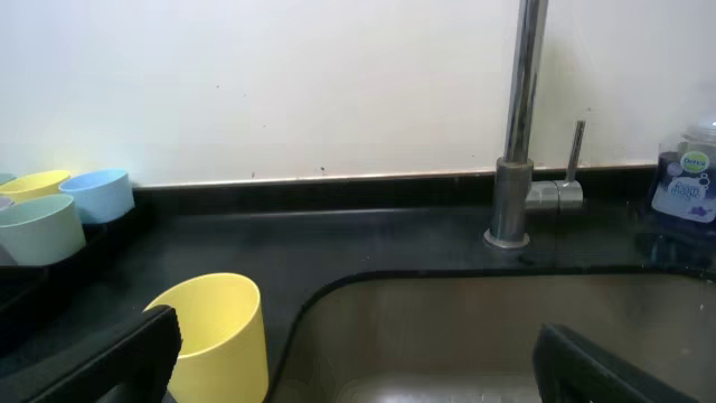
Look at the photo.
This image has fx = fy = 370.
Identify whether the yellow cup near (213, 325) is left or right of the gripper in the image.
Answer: Left
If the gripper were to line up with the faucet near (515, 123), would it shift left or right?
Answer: Right
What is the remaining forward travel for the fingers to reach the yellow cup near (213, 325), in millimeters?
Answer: 121 mm
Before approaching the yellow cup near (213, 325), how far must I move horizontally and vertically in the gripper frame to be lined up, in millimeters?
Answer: 107 mm left, 126 mm down
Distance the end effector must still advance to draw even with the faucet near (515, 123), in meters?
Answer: 0.302 m
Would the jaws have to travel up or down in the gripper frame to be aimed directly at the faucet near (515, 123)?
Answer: Down
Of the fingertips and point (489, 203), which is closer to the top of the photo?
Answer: Point (489, 203)
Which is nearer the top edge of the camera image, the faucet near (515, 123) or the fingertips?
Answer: The faucet near (515, 123)
